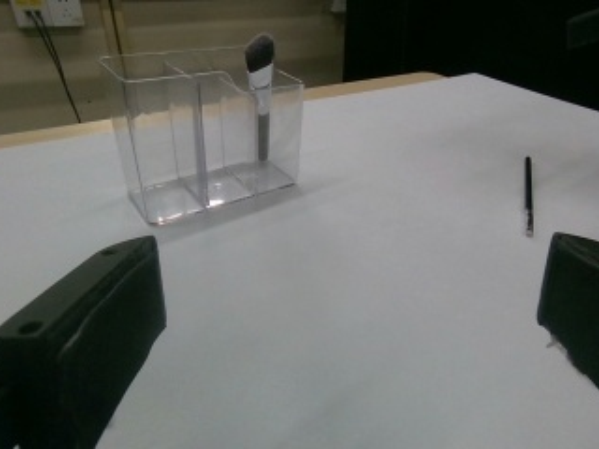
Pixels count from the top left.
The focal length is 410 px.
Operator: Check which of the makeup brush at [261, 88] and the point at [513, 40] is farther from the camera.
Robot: the point at [513, 40]
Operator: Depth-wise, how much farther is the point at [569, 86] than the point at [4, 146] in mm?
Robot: approximately 597 mm
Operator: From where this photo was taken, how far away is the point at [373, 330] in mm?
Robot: approximately 221 mm
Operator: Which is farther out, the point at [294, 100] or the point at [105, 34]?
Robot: the point at [105, 34]
